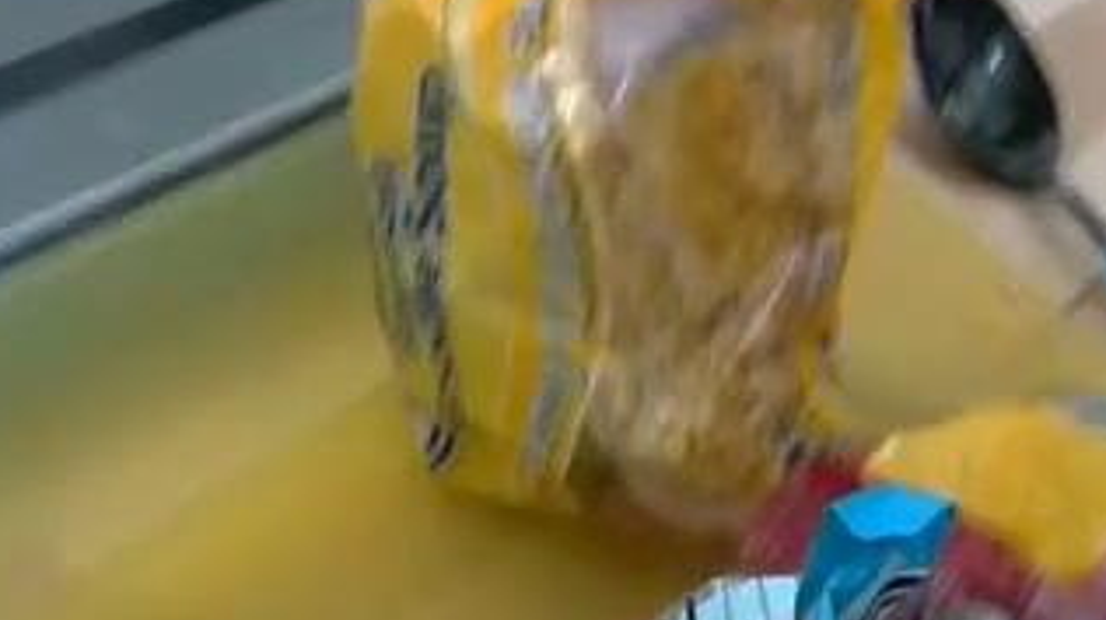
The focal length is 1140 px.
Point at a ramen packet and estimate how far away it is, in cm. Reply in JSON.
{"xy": [624, 113], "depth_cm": 18.1}
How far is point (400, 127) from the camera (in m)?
0.194
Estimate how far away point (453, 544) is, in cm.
23.9
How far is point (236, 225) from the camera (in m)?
0.259
